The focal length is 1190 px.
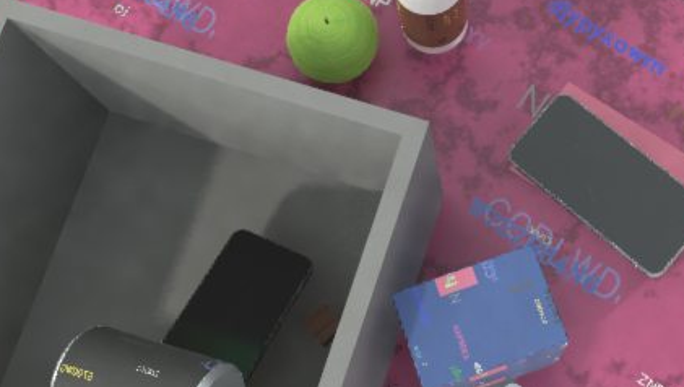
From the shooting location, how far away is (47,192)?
3.068 ft

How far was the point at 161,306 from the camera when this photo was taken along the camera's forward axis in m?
0.960

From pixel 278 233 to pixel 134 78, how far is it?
188 mm

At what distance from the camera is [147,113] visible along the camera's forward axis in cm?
95.5

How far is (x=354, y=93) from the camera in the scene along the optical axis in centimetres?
98.2

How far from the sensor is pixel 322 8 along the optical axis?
0.930 m

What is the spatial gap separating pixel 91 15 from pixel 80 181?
147 millimetres

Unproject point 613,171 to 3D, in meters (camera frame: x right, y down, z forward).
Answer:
(0.214, -0.017, 0.933)

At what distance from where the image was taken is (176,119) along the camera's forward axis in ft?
3.084

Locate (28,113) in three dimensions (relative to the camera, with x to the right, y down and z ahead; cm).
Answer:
(-22.3, -5.8, 86.2)

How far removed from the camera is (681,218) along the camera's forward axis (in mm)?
918

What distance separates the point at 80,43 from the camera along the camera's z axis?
79.2 centimetres

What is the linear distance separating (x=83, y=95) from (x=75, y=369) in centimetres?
24.4
